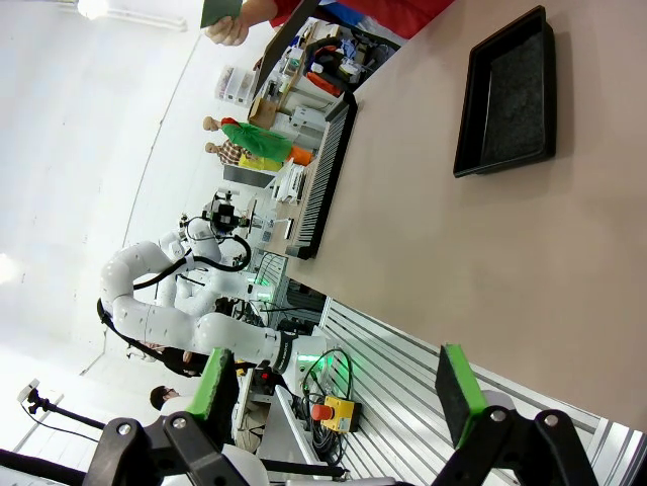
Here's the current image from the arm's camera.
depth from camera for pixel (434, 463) 0.500 m
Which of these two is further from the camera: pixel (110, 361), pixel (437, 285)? pixel (110, 361)
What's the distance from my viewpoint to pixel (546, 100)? 0.276 m
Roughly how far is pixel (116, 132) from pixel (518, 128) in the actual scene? 5.584 m
